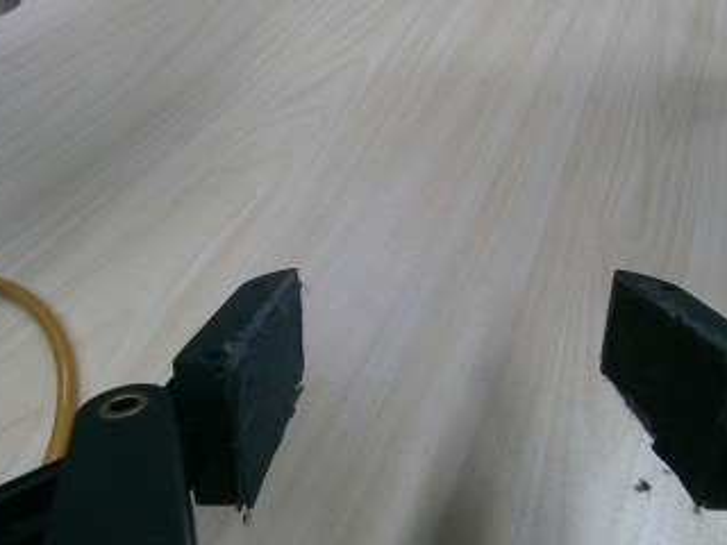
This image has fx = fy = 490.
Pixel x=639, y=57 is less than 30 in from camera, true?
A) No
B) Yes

B

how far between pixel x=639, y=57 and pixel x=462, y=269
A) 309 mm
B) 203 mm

B

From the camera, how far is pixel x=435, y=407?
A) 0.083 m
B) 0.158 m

B

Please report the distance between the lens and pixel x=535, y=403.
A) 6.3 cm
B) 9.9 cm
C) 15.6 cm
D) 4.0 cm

C

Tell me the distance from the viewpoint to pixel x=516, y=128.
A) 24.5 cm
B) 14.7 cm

A

